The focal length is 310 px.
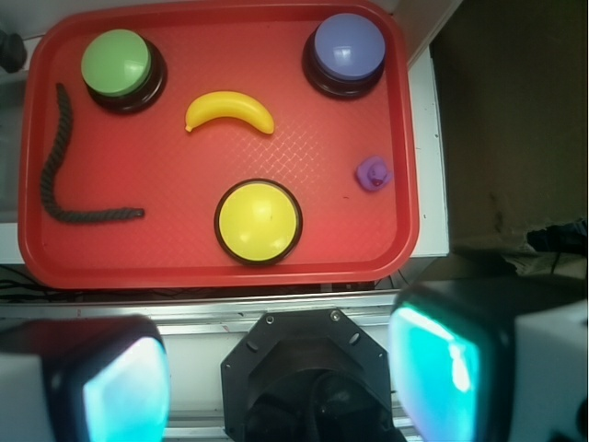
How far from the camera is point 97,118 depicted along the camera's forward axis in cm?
30.6

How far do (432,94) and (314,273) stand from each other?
23.0 centimetres

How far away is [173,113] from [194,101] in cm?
3.2

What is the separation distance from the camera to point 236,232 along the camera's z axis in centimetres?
27.2

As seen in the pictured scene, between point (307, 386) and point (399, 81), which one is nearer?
point (307, 386)

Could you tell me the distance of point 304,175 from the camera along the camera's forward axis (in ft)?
1.007

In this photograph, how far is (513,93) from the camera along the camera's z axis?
0.234 metres

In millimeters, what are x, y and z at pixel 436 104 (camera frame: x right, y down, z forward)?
(168, -130, 316)

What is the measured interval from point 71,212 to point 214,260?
155 millimetres

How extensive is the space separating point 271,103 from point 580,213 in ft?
0.912

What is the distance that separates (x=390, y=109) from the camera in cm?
31.2

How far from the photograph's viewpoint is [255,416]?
0.218 meters

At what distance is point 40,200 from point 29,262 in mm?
65

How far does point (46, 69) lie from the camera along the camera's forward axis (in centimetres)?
30.5

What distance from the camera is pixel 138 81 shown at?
0.928 feet

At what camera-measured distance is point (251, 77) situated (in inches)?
12.29

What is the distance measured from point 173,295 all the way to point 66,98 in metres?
0.237

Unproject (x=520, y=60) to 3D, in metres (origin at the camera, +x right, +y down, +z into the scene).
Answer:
(0.194, -0.133, 0.223)

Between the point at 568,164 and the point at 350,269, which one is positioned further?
the point at 350,269

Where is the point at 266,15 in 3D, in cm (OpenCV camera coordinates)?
(-1.4, -22.5, 31.3)

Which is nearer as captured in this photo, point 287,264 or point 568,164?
point 568,164
